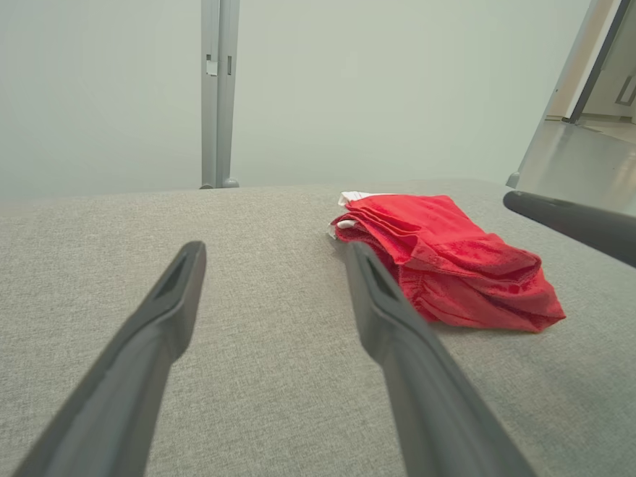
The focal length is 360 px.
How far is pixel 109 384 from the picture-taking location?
57mm

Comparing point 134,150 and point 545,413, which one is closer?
point 545,413

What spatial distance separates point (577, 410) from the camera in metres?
0.265

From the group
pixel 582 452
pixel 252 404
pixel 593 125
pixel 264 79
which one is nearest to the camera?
pixel 252 404

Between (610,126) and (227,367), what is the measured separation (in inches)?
195.24

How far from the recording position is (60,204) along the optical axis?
1.149ft

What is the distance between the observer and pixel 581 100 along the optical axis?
3732 millimetres

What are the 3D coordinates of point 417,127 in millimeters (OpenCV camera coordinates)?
(258, -294, 971)

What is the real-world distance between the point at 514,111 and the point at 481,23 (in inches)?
12.09

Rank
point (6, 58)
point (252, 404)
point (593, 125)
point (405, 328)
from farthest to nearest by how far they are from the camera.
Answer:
point (593, 125), point (6, 58), point (252, 404), point (405, 328)

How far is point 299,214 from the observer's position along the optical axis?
1.358 feet

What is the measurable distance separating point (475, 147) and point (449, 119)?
157mm

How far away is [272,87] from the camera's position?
74.1cm

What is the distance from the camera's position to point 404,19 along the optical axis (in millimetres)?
797

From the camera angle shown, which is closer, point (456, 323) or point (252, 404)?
point (252, 404)

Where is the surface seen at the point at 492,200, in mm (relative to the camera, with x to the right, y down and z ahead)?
(268, -60, 588)

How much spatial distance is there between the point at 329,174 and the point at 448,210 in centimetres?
57.5

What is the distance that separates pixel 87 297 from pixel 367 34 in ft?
2.552

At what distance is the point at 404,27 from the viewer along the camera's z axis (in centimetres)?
80.8

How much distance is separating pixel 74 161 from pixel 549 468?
780 mm

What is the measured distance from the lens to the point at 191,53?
626mm

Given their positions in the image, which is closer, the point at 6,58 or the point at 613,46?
the point at 6,58

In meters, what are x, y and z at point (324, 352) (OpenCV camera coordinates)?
(0.004, 0.079, 0.248)
